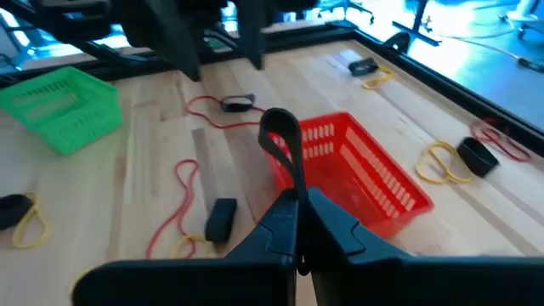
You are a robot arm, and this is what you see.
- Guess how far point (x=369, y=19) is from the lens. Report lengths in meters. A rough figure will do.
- ~3.30 metres
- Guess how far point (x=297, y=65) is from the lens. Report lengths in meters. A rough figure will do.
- ~0.56 metres
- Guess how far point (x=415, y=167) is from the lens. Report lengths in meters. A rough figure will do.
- ~0.34 metres
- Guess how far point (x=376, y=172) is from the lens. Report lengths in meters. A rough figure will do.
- ~0.29 metres
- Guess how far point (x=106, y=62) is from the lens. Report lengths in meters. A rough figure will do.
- ~0.54 metres
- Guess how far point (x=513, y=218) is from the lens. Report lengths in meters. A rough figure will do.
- ~0.28 metres
